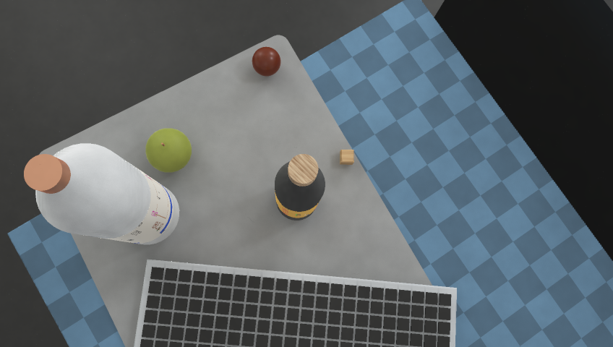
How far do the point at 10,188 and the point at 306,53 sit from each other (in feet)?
3.172

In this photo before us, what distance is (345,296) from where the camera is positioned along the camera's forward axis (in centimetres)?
66.9

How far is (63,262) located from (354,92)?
0.486 metres

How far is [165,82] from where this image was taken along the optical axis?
149.4 centimetres

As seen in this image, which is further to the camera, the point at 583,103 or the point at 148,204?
the point at 583,103

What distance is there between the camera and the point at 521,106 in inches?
36.17

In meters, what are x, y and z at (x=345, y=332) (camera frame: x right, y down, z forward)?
(0.054, 0.216, 0.660)

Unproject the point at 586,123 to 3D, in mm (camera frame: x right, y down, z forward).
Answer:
(457, -81, 792)

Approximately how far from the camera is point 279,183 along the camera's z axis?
55.5 cm

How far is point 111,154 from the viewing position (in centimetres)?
46.9

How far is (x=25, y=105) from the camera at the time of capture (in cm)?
145.9

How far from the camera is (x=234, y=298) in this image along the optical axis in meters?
0.661

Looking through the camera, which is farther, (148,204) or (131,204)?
(148,204)

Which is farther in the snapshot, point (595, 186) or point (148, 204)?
point (595, 186)

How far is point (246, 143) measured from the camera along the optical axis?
2.363 feet

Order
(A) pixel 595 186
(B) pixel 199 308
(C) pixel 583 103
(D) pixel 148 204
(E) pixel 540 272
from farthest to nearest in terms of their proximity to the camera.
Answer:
(A) pixel 595 186 > (C) pixel 583 103 > (E) pixel 540 272 > (B) pixel 199 308 > (D) pixel 148 204

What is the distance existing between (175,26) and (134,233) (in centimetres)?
113.3

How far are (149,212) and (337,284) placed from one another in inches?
10.80

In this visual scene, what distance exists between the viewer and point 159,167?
665 mm

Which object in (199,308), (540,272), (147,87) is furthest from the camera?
(147,87)

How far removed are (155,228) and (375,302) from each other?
0.311 m

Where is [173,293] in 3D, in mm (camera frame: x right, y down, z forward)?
(-180, 162, 659)

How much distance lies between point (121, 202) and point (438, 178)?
1.502 feet
